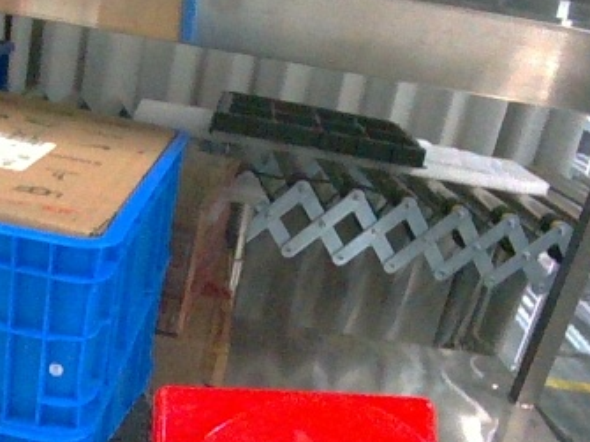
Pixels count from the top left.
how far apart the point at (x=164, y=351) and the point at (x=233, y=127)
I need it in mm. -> Estimated: 714 mm.
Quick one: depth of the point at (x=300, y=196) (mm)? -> I'd say 1428 mm.
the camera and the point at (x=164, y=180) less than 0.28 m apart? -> Nope
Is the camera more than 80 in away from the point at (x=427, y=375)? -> Nope
